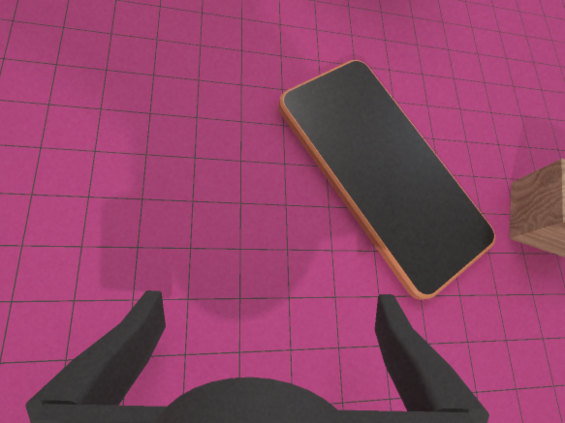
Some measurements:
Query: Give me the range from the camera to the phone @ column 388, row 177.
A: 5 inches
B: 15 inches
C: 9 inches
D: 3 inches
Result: C
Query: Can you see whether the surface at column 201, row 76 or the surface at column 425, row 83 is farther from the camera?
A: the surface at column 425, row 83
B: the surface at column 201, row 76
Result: A
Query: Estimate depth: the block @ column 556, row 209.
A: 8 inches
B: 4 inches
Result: A
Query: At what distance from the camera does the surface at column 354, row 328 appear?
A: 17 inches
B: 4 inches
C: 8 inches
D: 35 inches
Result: C
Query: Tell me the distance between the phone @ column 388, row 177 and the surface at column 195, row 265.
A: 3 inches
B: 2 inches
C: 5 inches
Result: C
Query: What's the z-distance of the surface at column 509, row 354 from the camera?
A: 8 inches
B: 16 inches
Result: A
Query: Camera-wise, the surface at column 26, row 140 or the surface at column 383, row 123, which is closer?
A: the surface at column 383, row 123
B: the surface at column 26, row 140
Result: B
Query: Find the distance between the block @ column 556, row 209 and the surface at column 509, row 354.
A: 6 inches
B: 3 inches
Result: B
